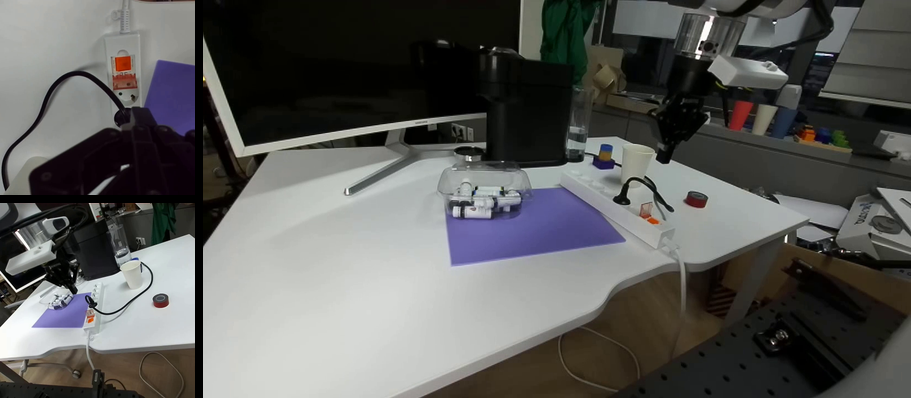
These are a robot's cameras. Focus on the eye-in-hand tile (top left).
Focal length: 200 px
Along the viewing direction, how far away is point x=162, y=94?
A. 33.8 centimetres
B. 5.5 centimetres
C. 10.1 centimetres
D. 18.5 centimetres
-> A.
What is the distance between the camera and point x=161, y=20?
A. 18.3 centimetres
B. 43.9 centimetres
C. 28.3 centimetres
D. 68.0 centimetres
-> C.
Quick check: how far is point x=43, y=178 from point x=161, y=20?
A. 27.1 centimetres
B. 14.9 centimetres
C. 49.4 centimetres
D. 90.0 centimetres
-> A.
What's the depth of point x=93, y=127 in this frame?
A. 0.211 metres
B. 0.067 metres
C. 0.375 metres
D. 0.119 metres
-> C.
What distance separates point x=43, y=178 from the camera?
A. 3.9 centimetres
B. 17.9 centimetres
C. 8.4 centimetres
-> C.
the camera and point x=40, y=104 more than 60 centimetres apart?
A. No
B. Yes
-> A.
